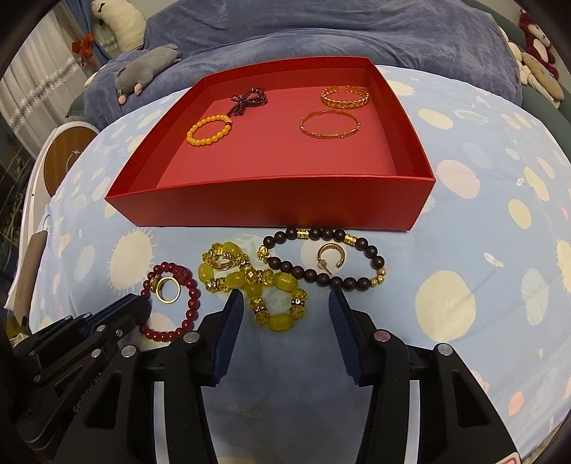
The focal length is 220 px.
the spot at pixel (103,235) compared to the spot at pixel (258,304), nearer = spot at pixel (258,304)
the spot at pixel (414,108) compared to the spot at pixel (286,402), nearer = spot at pixel (286,402)
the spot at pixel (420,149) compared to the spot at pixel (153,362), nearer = spot at pixel (153,362)
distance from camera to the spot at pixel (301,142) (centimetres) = 19.5
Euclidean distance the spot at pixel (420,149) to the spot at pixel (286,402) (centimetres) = 16.2
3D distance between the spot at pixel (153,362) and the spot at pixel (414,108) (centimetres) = 33.0
